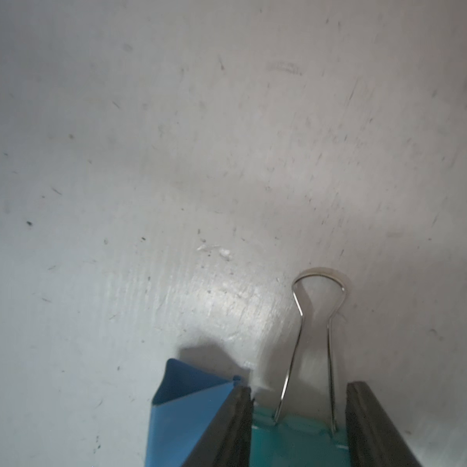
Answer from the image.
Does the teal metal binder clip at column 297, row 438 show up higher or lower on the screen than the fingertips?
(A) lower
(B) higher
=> (A)
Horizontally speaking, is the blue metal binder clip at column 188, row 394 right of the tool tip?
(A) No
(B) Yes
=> (A)
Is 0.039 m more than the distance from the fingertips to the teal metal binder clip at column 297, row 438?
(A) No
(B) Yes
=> (B)
